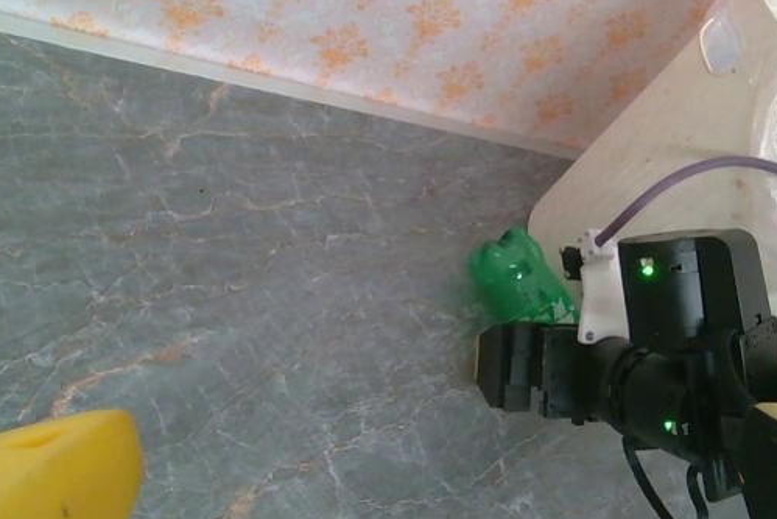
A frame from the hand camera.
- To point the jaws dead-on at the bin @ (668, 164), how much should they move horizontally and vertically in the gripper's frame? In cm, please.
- Aligning the claw with the bin @ (668, 164) in the gripper frame takes 17.9 cm right and 9.9 cm down.
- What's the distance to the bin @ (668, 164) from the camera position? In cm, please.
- The camera depth at the bin @ (668, 164) is 46.8 cm.
